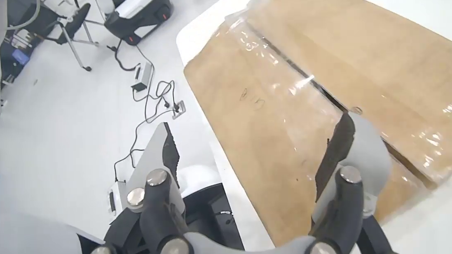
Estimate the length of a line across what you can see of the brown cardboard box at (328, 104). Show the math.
True size ≈ 24.0 cm
Edge pixels: (233, 167), (436, 34)
Size in pixels = sqrt((436 - 233)^2 + (167 - 34)^2) = 243 px
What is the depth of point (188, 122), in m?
1.33
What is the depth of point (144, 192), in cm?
8.1
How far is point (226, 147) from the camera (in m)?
0.23
